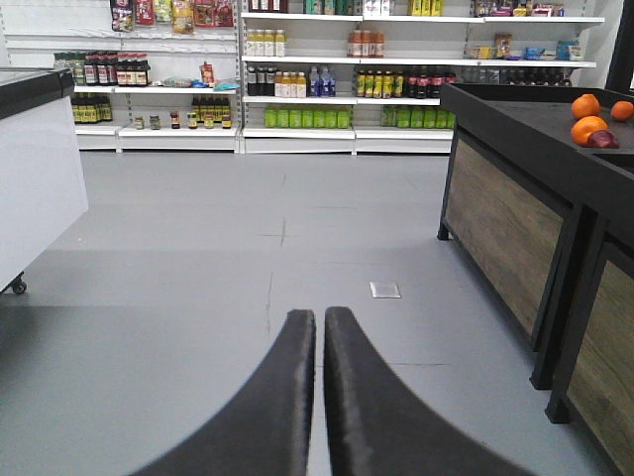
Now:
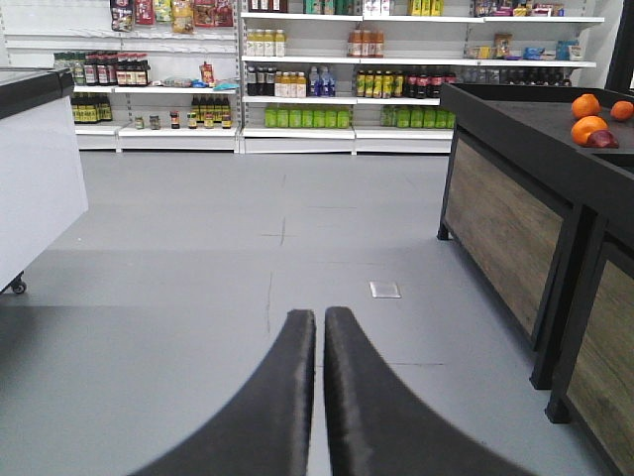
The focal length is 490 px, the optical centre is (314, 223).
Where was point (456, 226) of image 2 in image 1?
[456, 226]
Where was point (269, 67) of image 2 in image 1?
[270, 68]
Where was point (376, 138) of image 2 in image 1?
[377, 138]
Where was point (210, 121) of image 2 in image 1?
[210, 121]
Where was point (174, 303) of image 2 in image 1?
[175, 304]
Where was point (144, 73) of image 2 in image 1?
[144, 73]
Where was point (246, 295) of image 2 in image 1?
[246, 295]
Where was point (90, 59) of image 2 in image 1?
[90, 60]
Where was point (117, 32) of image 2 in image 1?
[117, 32]
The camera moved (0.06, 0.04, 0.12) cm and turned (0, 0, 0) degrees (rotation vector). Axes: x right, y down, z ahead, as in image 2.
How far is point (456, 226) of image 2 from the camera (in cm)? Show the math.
In image 1: (456, 226)
Lens distortion: small
Corrected for the turn = (456, 226) rotated by (0, 0, 0) degrees = (456, 226)
Disparity in x = 456 − 456 = 0 px, too small to triangulate
Depth by eye ≈ 223.5 cm
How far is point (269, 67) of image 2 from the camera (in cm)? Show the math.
In image 1: (270, 68)
Lens distortion: small
Corrected for the turn = (270, 68) rotated by (0, 0, 0) degrees = (270, 68)
Disparity in x = 270 − 269 = 1 px, too small to triangulate
Depth by eye ≈ 389.7 cm
